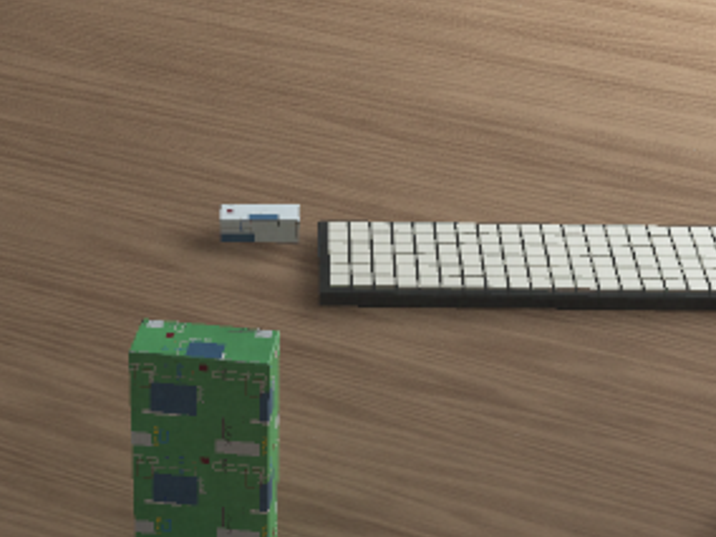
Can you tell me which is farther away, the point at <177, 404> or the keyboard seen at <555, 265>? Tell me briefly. The keyboard seen at <555, 265>, it's more distant.
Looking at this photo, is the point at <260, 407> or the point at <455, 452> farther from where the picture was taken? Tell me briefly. The point at <455, 452> lies farther out.
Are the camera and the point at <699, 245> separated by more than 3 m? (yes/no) no
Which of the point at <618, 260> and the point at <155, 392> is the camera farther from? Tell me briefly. The point at <618, 260> is farther.
